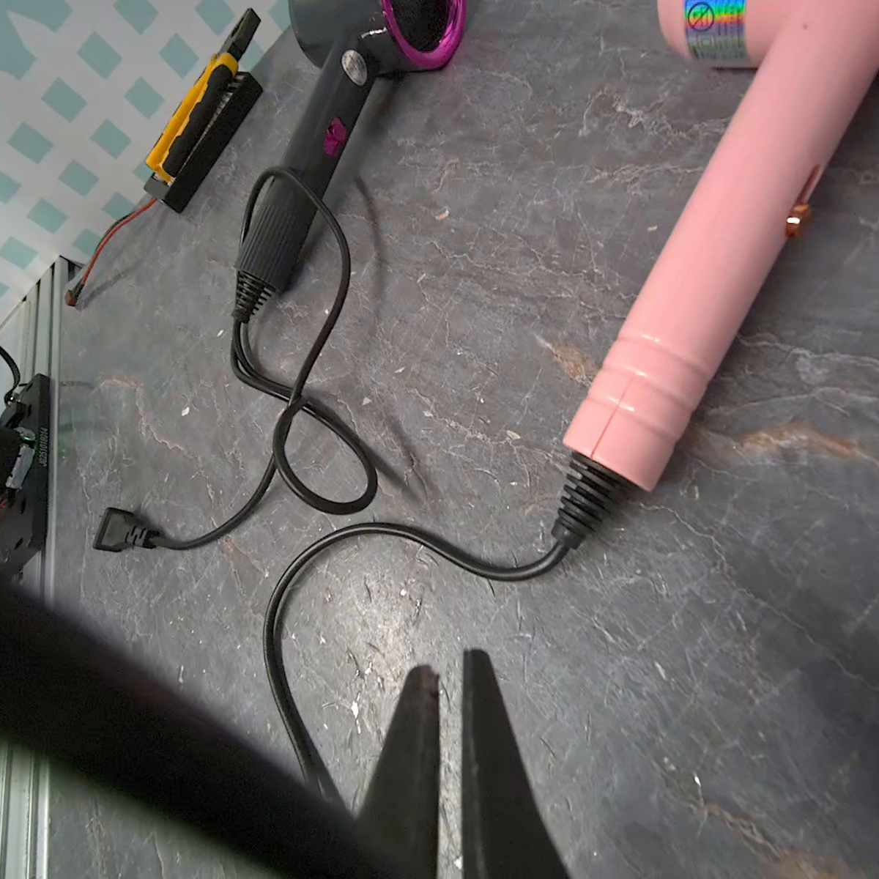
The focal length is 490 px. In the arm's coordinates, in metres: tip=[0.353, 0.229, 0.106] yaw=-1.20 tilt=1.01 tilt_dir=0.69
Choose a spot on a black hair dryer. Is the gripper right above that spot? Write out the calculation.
Black hair dryer: pixel (365, 38)
Going straight down, the gripper lands at: (567, 702)
Offset right in the picture ≈ -0.076 m
Offset up in the picture ≈ 0.354 m
Picture right, in the arm's axes = (cos(yaw), sin(yaw)) = (cos(-1.20), sin(-1.20)) = (0.362, -0.932)
Picture up, in the arm's axes = (-sin(yaw), cos(yaw)) = (0.932, 0.362)
Move = offset right × picture right + offset up × picture up = -0.076 × (0.362, -0.932) + 0.354 × (0.932, 0.362) = (0.302, 0.199) m
New position = tip + move = (0.353, 0.229) + (0.302, 0.199) = (0.655, 0.428) m
Length of the move = √(0.302² + 0.199²) = 0.362 m
Lined up (within 0.02 m)? 0.362 ≥ 0.02, so no
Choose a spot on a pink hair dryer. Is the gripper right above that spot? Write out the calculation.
Pink hair dryer: pixel (820, 47)
Going straight down, the gripper lands at: (567, 702)
Offset right in the picture ≈ 0.117 m
Offset up in the picture ≈ 0.178 m
Picture right, in the arm's axes = (cos(yaw), sin(yaw)) = (cos(-1.20), sin(-1.20)) = (0.362, -0.932)
Picture up, in the arm's axes = (-sin(yaw), cos(yaw)) = (0.932, 0.362)
Move = offset right × picture right + offset up × picture up = 0.117 × (0.362, -0.932) + 0.178 × (0.932, 0.362) = (0.208, -0.045) m
New position = tip + move = (0.353, 0.229) + (0.208, -0.045) = (0.561, 0.184) m
Length of the move = √(0.208² + (-0.045)²) = 0.213 m
Lined up (within 0.02 m)? 0.213 ≥ 0.02, so no
